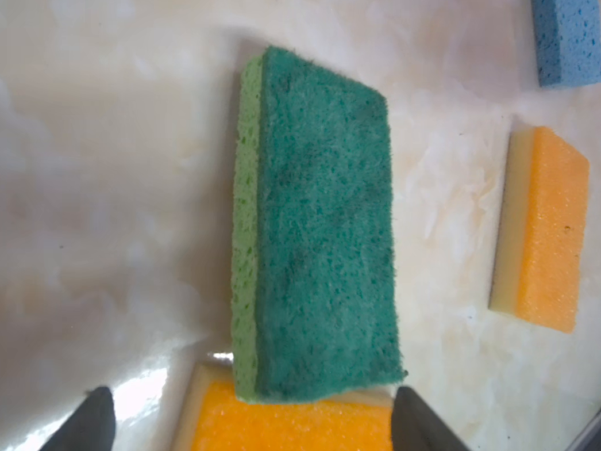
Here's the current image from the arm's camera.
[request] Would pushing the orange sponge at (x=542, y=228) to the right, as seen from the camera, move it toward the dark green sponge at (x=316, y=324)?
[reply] No
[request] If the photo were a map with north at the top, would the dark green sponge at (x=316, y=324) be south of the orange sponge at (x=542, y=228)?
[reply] Yes
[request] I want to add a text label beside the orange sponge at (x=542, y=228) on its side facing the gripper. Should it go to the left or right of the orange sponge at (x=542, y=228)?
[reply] Left
